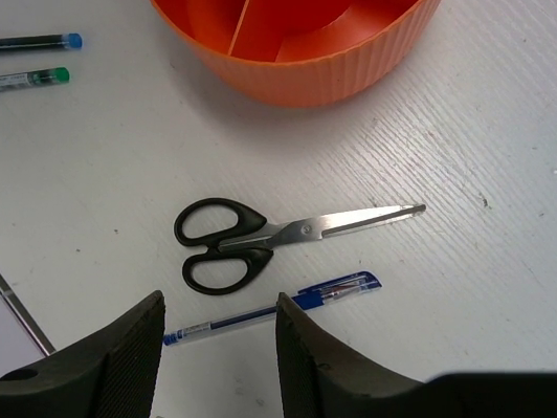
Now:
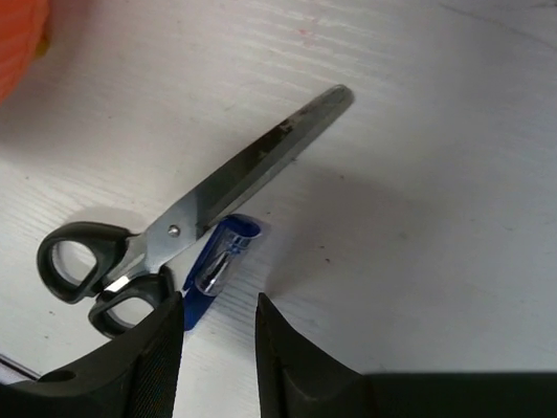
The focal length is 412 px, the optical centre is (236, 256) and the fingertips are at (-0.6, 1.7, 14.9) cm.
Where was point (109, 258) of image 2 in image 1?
[244, 228]
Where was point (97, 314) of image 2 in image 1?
[192, 261]
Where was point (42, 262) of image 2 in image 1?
[185, 212]
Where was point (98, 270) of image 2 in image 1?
[227, 233]
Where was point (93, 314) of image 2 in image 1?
[190, 259]
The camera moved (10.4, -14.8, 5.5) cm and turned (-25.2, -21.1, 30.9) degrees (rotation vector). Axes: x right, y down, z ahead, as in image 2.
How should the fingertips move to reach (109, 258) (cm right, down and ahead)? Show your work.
Match in image 1: (244, 228)
Lens distortion: small
Corrected for the turn = (244, 228) rotated by (25.2, 21.1, -30.9) degrees = (335, -22)
Disparity in y = -22 - 258 = -280 px
Pixels from centre = -22 - 256 = -278 px
Depth = (focal length * move down - pixels from centre * move ahead) / disparity = (412 * (-14.8) - (-278) * 5.5) / (-280) = (-6097.6 - (-1529)) / (-280) = -4568.6 / (-280) = 16.3 cm
Right of the camera = (x - centre x) * depth / focal length = (109 - 236) * 16.3 / 412 = -5.0 cm
Down from the camera = (y - centre y) * depth / focal length = (258 - 256) * 16.3 / 412 = 0.1 cm
From the fingertips = (right, down, depth) - fingertips = (-5.0, 0.1, 16.3) - (-0.6, 1.7, 14.9) = (-4.4, -1.6, 1.4) cm
Would closing now pinch that exact spot? no
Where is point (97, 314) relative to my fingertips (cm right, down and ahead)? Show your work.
Match in image 1: (192, 261)
Lens distortion: small
Corrected for the turn = (192, 261) rotated by (25.2, 21.1, -30.9) degrees = (301, 55)
Disparity in y = 55 - 314 = -259 px
Pixels from centre = 55 - 256 = -201 px
Depth = (focal length * move down - pixels from centre * move ahead) / disparity = (412 * (-14.8) - (-201) * 5.5) / (-259) = (-6097.6 - (-1105.5)) / (-259) = -4992.1 / (-259) = 19.3 cm
Right of the camera = (x - centre x) * depth / focal length = (97 - 236) * 19.3 / 412 = -6.5 cm
Down from the camera = (y - centre y) * depth / focal length = (314 - 256) * 19.3 / 412 = 2.7 cm
From the fingertips = (right, down, depth) - fingertips = (-6.5, 2.7, 19.3) - (-0.6, 1.7, 14.9) = (-5.9, 1.0, 4.4) cm
Would closing now pinch that exact spot? no
